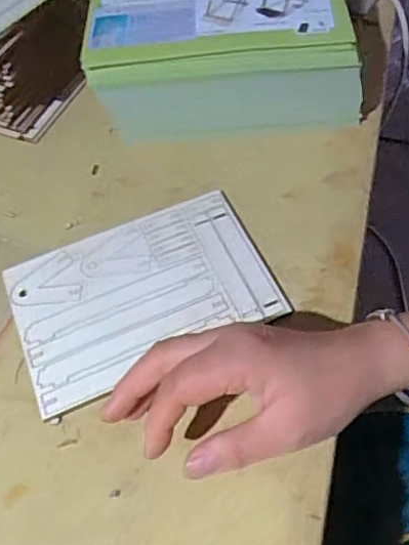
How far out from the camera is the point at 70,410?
0.397 meters

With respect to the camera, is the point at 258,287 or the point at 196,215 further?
the point at 196,215

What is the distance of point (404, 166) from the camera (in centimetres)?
144.0

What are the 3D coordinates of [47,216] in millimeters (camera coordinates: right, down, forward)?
(-129, -46, 498)

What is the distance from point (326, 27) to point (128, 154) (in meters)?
0.196

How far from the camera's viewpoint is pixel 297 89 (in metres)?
0.478

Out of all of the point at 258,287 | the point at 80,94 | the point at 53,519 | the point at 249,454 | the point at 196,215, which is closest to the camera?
the point at 249,454

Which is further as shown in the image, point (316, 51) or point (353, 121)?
point (353, 121)

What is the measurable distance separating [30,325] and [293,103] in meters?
0.273

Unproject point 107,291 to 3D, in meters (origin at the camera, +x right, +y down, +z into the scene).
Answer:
(-0.071, 0.014, 0.441)

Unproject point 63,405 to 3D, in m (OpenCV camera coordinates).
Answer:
(-0.092, 0.086, 0.397)

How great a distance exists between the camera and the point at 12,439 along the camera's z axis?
15.57 inches

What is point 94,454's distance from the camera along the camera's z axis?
1.249 feet

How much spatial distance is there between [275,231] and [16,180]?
23.4 cm

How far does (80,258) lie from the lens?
18.07 inches

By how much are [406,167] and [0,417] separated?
1.265 meters

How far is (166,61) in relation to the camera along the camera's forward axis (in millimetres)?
457

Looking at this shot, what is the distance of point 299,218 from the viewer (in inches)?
18.58

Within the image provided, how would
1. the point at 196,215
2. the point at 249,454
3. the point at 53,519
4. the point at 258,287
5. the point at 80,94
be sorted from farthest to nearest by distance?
the point at 80,94 > the point at 196,215 > the point at 258,287 > the point at 53,519 > the point at 249,454

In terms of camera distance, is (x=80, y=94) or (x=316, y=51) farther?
(x=80, y=94)

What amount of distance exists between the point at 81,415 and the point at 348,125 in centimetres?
32.6

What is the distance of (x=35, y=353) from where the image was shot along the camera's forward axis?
41.9 centimetres

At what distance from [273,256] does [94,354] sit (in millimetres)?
148
